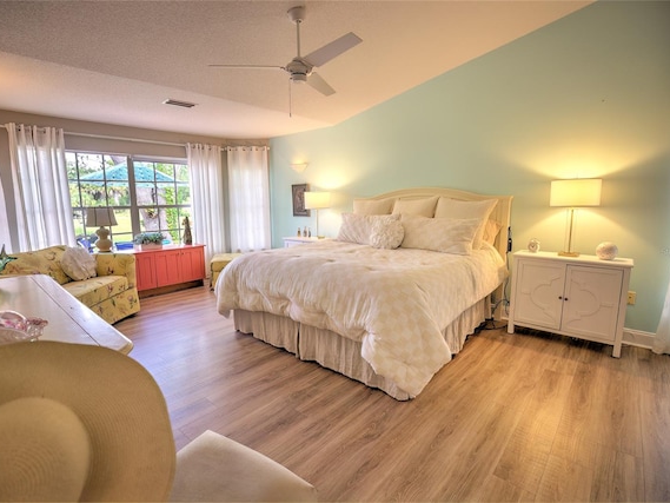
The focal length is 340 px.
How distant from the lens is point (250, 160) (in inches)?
222

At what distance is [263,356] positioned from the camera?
280 centimetres

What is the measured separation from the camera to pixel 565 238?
3227 mm

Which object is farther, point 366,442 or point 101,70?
point 101,70

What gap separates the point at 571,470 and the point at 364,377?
3.84ft

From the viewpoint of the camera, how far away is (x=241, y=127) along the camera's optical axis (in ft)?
15.9

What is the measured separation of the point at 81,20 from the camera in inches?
77.3

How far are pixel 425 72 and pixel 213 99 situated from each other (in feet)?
7.33

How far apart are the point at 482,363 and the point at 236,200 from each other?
443cm

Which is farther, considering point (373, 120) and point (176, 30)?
point (373, 120)

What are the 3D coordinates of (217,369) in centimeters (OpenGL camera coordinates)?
(-90, -90, -257)

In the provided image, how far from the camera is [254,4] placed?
80.2 inches

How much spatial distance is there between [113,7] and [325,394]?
263cm

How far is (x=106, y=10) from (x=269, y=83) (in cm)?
145

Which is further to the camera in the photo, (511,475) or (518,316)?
(518,316)

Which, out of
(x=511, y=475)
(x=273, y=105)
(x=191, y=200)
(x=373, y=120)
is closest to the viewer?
(x=511, y=475)

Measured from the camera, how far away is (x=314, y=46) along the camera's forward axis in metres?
2.67

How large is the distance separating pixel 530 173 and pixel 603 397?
6.74 ft

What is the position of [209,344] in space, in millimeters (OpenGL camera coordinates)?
(-1133, -834, -3031)

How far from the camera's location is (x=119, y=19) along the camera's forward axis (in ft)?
6.57

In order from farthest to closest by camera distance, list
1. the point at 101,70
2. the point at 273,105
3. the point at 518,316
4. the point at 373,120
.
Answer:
the point at 373,120 > the point at 273,105 > the point at 518,316 > the point at 101,70

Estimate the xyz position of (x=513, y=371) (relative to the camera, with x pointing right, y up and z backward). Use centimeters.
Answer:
(130, -88, -253)

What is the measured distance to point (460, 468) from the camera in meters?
1.63
